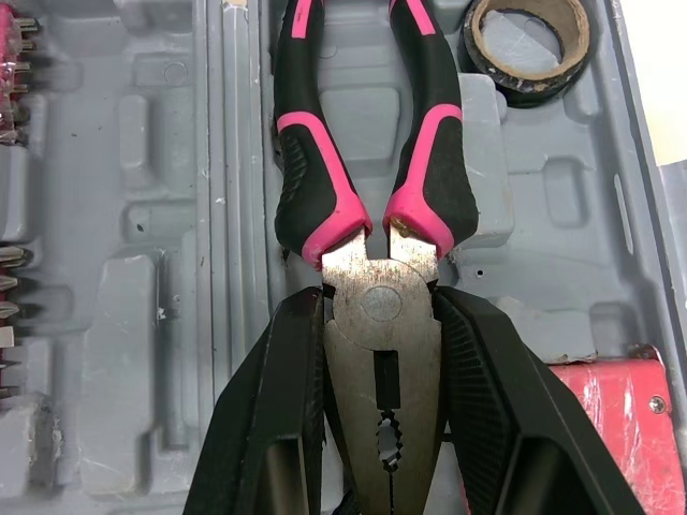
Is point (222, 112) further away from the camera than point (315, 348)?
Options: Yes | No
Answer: Yes
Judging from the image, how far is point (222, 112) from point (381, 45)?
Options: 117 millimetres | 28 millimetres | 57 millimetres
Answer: 57 millimetres
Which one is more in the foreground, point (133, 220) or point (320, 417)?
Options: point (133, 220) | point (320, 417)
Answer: point (320, 417)
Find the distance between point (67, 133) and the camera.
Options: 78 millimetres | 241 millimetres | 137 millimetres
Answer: 137 millimetres
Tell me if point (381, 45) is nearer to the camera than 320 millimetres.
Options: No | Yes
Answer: Yes
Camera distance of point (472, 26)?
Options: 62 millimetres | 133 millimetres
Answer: 133 millimetres
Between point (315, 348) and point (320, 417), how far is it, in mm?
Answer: 12 millimetres
